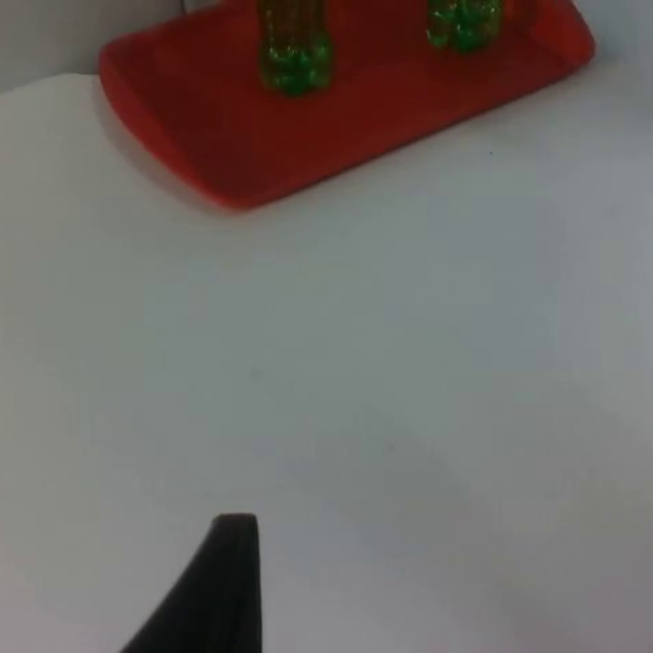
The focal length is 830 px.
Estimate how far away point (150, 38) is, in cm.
73.9
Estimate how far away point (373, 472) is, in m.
0.460
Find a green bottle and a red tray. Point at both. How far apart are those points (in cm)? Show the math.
Green bottle: pixel (294, 46), depth ≈ 65.7 cm
Red tray: pixel (182, 85), depth ≈ 70.8 cm
Difference in the image plane ≈ 9.4 cm
Depth difference = 70.8 − 65.7 = 5.1 cm
Total distance = √(difference in the image plane² + depth difference²) = √(9.4² + 5.1²) = 10.7 cm
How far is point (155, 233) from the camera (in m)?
0.599
